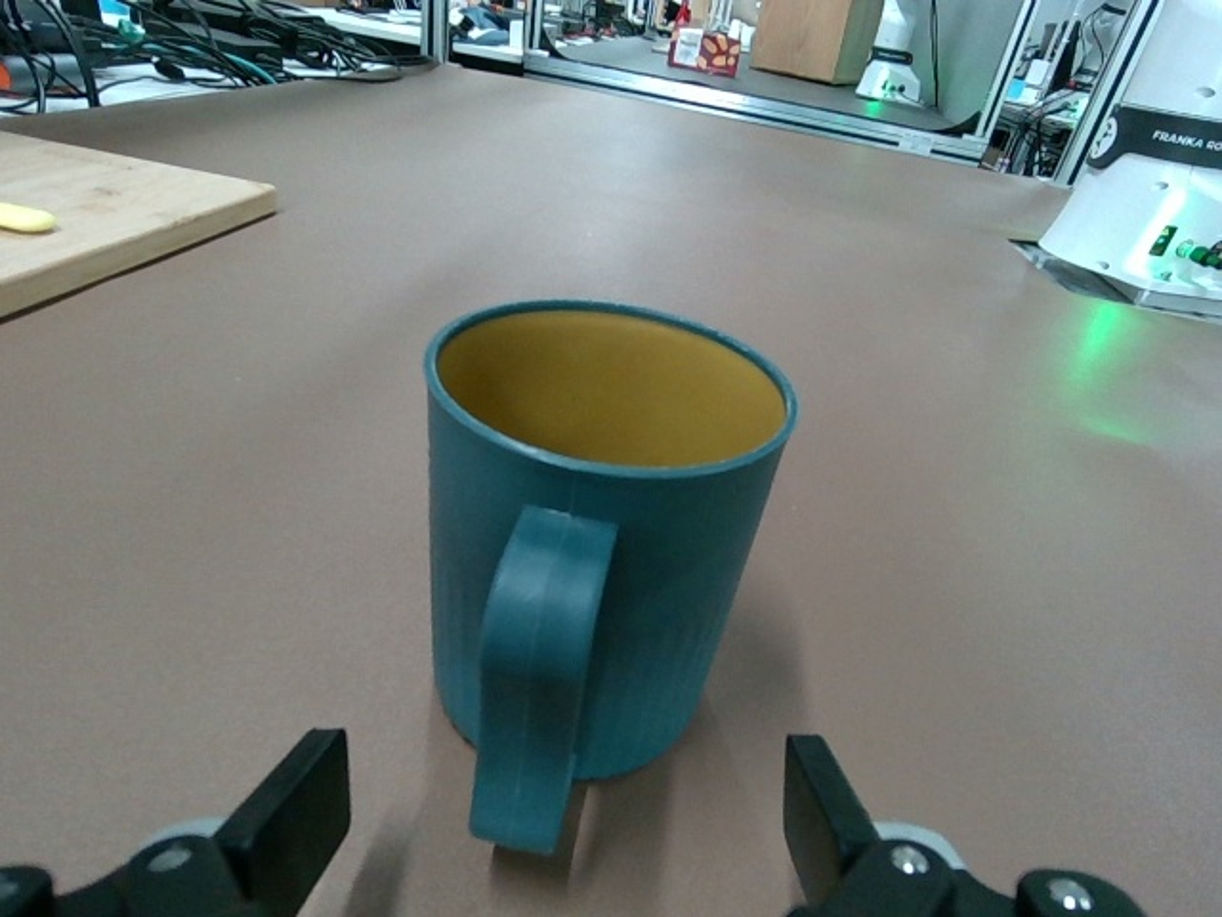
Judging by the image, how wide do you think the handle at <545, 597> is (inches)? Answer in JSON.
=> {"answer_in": 0.7}
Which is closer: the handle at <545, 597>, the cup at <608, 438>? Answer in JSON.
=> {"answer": "handle"}
